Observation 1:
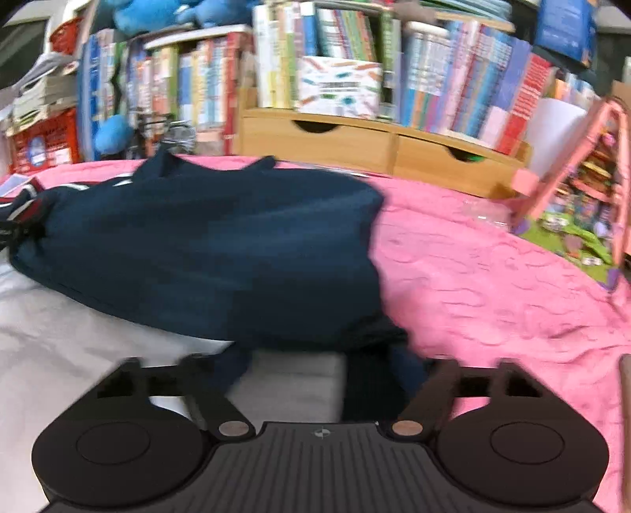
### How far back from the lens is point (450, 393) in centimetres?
7

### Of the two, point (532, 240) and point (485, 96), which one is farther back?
point (485, 96)

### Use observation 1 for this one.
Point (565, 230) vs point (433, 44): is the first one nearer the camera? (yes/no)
Yes.

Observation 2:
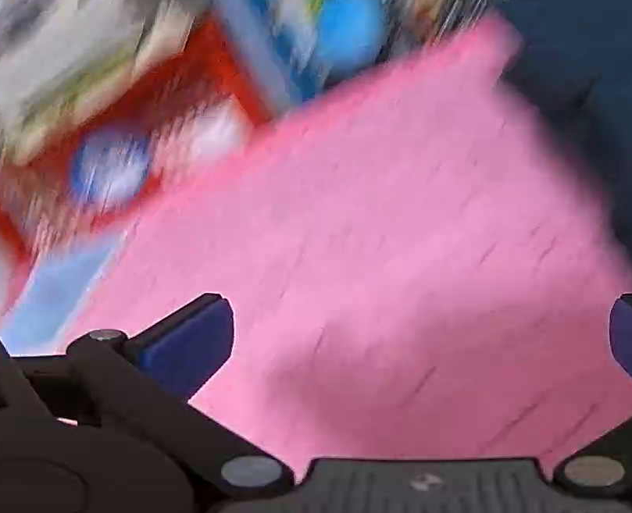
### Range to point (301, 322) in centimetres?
29

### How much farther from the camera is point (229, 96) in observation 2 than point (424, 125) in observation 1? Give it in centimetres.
13

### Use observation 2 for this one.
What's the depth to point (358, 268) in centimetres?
29

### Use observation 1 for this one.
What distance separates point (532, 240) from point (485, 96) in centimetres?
26

